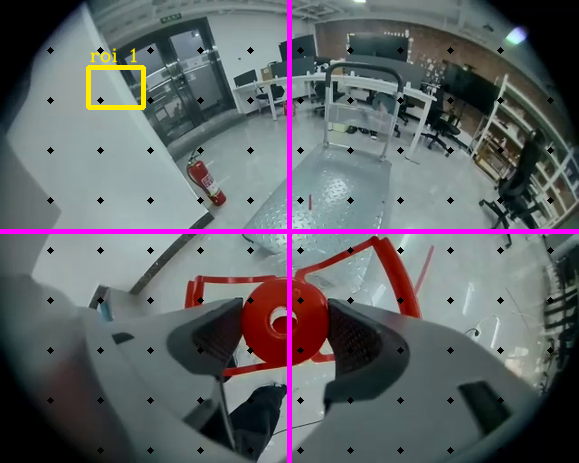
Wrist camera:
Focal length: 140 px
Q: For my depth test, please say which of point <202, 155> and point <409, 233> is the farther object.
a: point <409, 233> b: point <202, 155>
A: b
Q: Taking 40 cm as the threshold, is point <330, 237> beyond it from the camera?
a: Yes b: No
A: a
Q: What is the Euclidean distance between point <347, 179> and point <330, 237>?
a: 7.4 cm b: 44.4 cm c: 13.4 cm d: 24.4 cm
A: b
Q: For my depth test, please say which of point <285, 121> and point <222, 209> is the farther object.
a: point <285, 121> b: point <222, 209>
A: a
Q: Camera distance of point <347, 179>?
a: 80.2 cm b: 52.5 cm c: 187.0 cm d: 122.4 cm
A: a
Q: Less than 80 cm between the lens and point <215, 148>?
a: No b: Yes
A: a
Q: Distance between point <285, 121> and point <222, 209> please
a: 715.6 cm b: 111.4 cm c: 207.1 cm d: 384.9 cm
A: c
